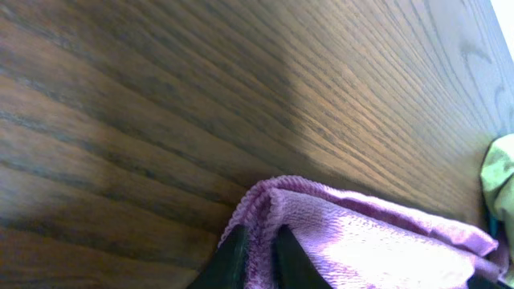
(1) My fingers vs the cloth at pixel (379, 245): how far apart, left to right? A rough figure will do.
Solution: right by 7 cm
(2) What's the distance from my viewpoint to the cloth at pixel (379, 245)? A rough figure will do.
Solution: 14 cm
(3) Tell me whether the cloth at pixel (379, 245) is above or below the gripper axis in the wrist view, and how far. A rough figure will do.
Solution: down by 4 cm
